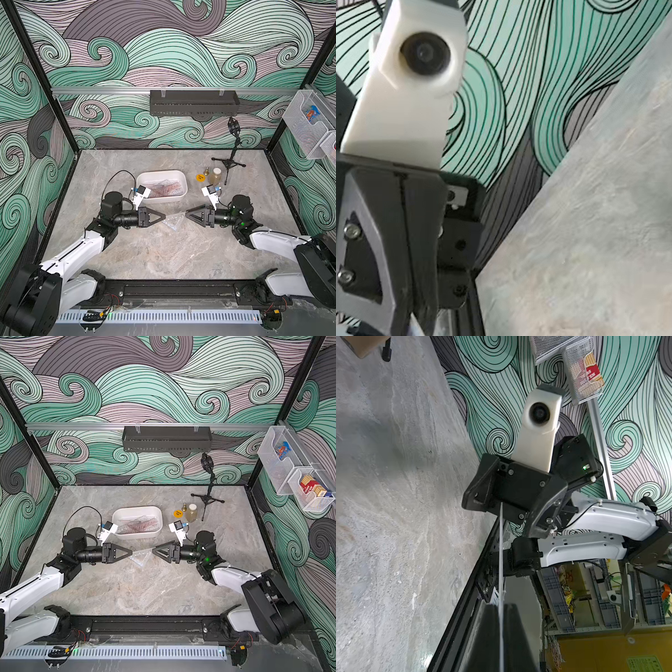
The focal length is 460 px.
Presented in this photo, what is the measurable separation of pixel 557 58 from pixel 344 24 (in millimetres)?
304

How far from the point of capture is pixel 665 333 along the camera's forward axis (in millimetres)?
314

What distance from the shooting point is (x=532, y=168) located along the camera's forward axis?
75.0cm

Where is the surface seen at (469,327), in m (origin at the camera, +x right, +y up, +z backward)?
(-0.047, -0.211, -0.620)

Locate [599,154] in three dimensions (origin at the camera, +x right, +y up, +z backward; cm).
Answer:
(11.7, 1.2, -57.0)

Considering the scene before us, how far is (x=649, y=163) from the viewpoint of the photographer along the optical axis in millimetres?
454

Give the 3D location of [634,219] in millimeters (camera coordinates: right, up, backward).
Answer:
(121, -46, -422)

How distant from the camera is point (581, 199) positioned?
54.0 cm

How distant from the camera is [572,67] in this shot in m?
0.720

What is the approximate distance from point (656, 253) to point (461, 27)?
0.244m

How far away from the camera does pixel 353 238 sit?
0.671 feet

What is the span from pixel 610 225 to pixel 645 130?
11.1 cm

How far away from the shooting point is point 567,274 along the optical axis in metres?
0.476

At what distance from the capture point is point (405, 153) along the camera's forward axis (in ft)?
0.770

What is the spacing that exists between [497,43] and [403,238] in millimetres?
539

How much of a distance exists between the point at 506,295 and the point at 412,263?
1.342 feet

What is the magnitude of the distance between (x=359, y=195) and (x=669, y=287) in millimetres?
241

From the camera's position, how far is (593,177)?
54.5cm
